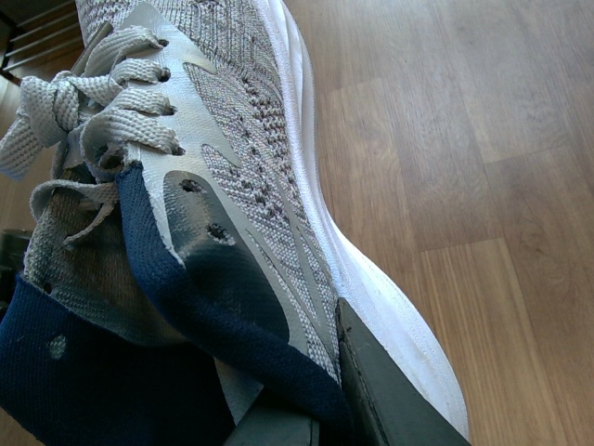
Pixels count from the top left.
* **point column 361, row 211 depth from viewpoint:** 57 cm
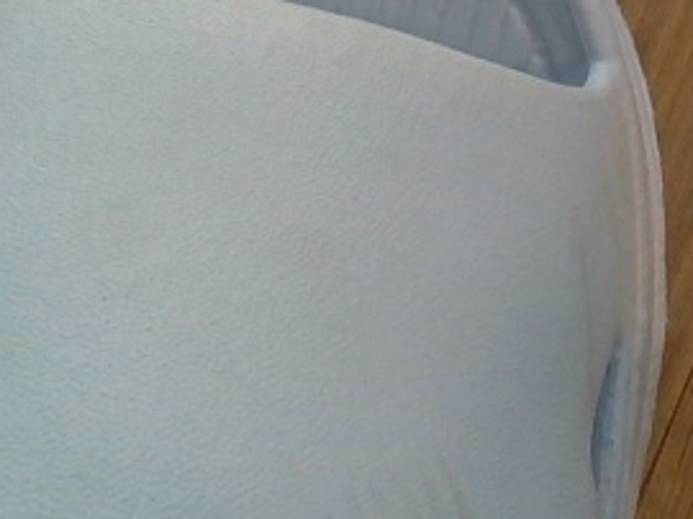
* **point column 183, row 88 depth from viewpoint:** 10 cm
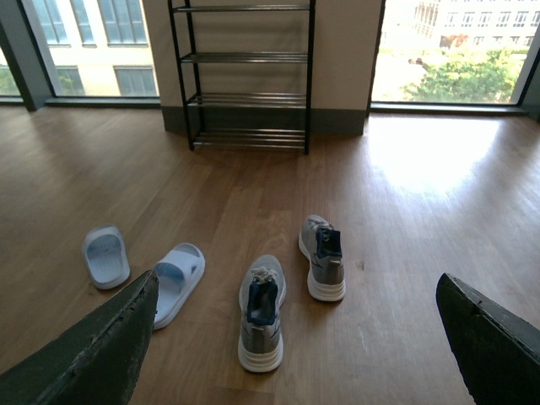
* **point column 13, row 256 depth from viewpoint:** 89 cm
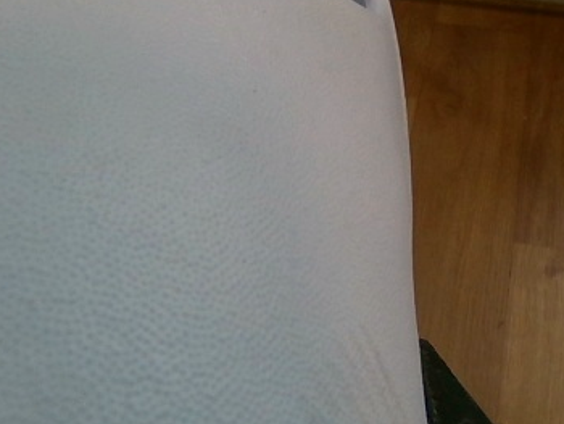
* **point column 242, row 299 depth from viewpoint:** 6 cm
